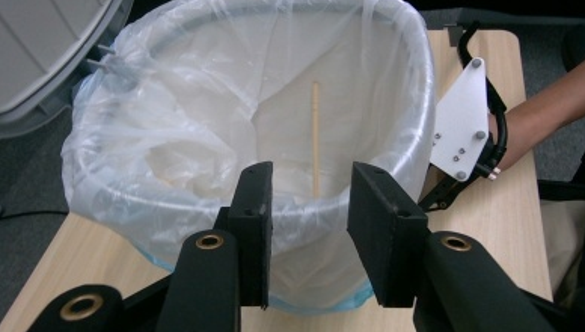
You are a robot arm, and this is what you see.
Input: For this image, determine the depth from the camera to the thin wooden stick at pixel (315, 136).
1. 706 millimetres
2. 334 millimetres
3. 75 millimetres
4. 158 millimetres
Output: 2
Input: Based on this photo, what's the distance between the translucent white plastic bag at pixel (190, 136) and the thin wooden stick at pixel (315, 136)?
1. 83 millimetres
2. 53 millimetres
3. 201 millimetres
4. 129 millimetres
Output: 4
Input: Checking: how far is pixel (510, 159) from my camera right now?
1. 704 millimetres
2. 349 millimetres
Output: 2
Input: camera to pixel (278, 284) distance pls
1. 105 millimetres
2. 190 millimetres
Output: 2
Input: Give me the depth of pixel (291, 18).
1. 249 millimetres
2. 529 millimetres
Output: 1
